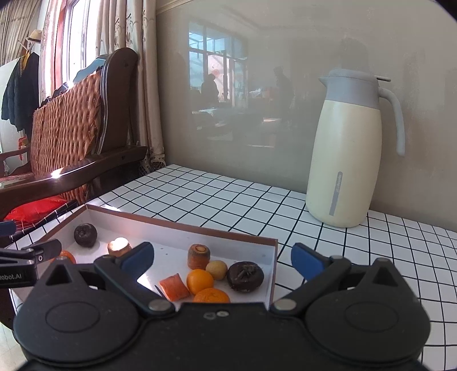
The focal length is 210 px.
Query: Give me the width of the small dark fruit located at 245,276, please. Reply in plain English.
Result: 1.7 inches wide.
Query: I'd like to know which is nearer the camera: the smaller orange located at 208,295 or the small dark fruit located at 245,276. Reply in plain English.
Result: The smaller orange is in front.
